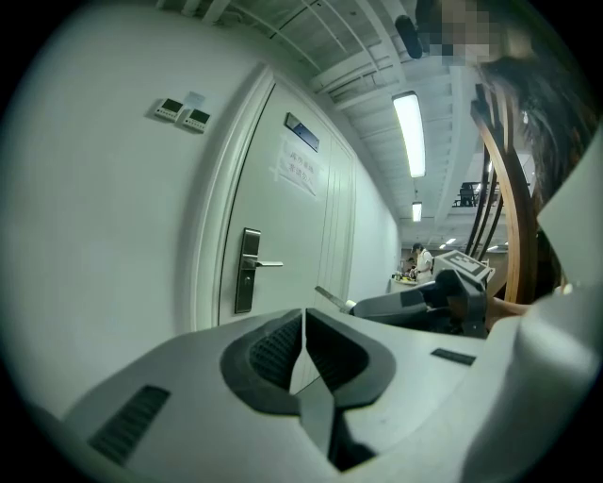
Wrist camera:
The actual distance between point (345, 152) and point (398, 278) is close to 2.501 m.
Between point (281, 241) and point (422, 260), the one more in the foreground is point (281, 241).
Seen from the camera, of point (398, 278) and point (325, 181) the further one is point (398, 278).
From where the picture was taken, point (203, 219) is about 0.385 m away.
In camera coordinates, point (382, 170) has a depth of 1.988 m.
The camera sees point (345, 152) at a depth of 1.100 m.
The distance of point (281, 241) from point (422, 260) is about 2.998 m.
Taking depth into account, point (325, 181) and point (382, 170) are 1.762 m apart.
